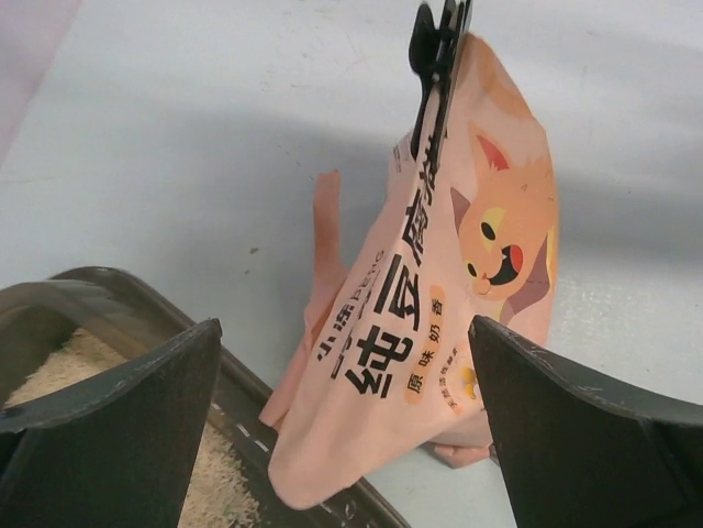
### Is the spot at pixel <379, 259> nearer the camera than the spot at pixel <138, 334>, or is it the reverse?
The spot at pixel <379, 259>.

### Is the separation between the spot at pixel <568, 481> and the camera under 13 centimetres? Write 1 for yes and 0 for no.
1

### how far between the spot at pixel <524, 398> and the spot at pixel <568, 481>
Answer in centimeters.
2.4 centimetres.

### Tell me if the spot at pixel <556, 471> is nearer to the camera than 22 centimetres. Write 1 for yes and 0 for no.
1

### Find the distance between the spot at pixel <558, 391> and the camera. Answer in centimeters.
8.9 centimetres.

### How far off is the spot at pixel <524, 398> from whoever took this picture in centimeters?
10.7 centimetres.

### Camera-to-spot at pixel <158, 369> range in centimeters?
9.7 centimetres.

